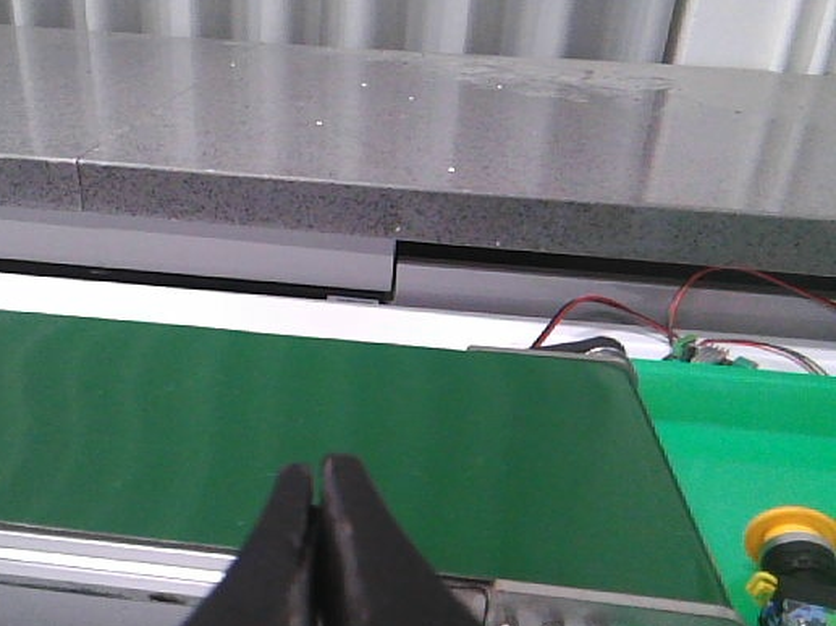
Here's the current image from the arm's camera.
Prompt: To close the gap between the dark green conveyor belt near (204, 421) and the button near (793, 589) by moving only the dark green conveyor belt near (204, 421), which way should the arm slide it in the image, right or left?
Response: right

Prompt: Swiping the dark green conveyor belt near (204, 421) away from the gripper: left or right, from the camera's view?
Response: left

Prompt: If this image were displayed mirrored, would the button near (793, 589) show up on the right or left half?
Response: left

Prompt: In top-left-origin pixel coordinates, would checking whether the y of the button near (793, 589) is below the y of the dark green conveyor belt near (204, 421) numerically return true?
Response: no

